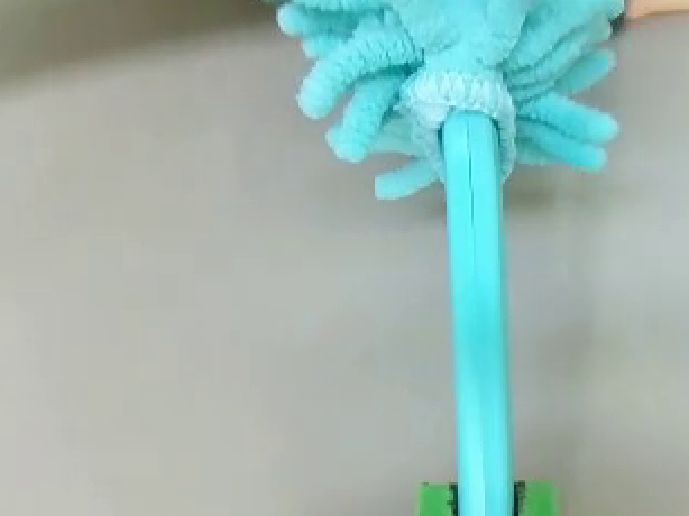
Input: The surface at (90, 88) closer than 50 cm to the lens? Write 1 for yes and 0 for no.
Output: 1
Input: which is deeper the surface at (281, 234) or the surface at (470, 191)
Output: the surface at (281, 234)
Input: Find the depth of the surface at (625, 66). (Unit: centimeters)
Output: 25.4 cm
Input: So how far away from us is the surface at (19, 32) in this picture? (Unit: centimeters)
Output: 31.7 cm
